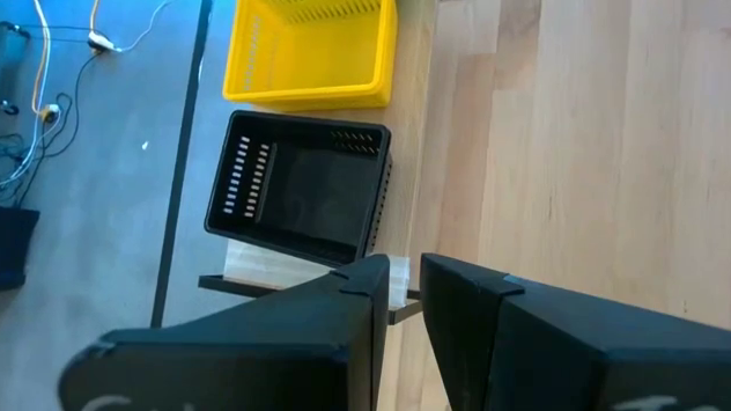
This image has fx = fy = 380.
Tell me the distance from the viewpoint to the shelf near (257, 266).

It's about 0.387 m away.

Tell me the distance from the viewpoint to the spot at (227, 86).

It's about 0.349 m away.

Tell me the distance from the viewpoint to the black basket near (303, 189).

It's about 0.373 m away.

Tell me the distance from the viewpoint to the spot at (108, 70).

It's about 2.133 m away.

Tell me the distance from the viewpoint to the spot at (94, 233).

It's about 1.951 m away.

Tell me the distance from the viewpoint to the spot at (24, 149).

It's about 2.301 m away.

